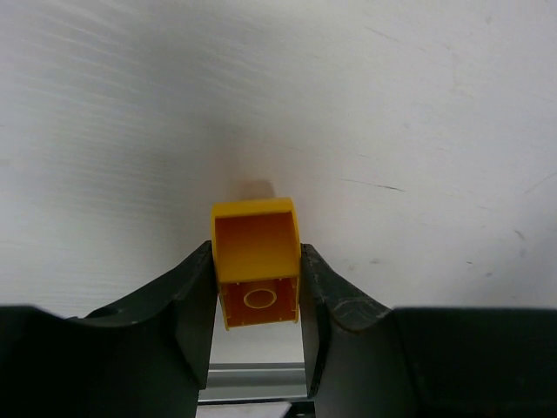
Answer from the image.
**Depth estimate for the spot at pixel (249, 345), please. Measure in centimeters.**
It's roughly 22.9 centimeters from the lens.

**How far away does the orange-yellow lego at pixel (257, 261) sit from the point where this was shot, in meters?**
I'd estimate 0.132 meters.

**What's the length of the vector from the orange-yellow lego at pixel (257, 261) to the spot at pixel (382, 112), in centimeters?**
8.3 centimeters or so.

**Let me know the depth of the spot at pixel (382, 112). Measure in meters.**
I'd estimate 0.147 meters.

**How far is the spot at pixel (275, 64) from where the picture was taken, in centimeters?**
It's about 12.7 centimeters away.

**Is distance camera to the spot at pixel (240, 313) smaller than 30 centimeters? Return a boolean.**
True

